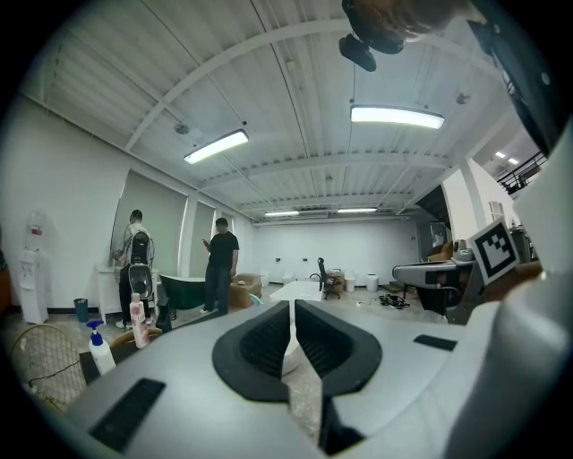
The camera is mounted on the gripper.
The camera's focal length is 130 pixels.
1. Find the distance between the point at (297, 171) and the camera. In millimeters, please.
2672 millimeters.
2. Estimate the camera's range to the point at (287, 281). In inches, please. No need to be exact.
178 inches.
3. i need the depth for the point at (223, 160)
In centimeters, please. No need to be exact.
225 centimeters.
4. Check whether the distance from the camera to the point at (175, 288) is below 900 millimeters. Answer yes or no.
No.
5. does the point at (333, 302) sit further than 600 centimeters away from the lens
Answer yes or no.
No.
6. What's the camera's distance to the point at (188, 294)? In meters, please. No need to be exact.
2.08 meters.
